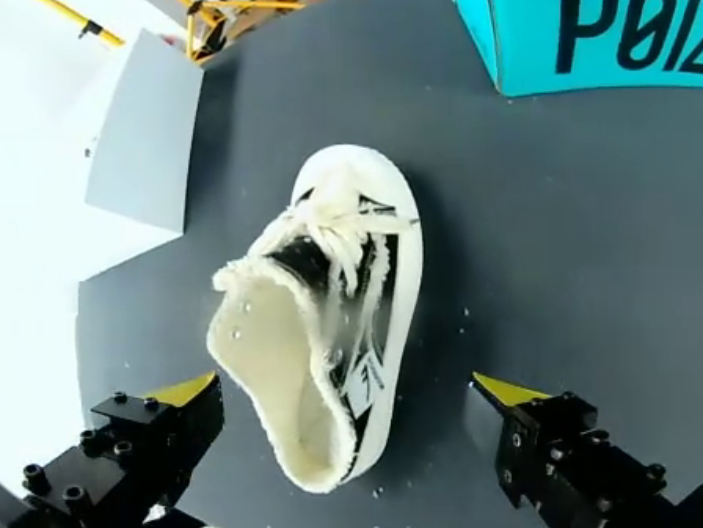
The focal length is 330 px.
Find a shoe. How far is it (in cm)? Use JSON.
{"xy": [322, 307], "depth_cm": 15.5}
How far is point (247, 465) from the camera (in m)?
0.280
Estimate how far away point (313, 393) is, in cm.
23.1
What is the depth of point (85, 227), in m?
0.292
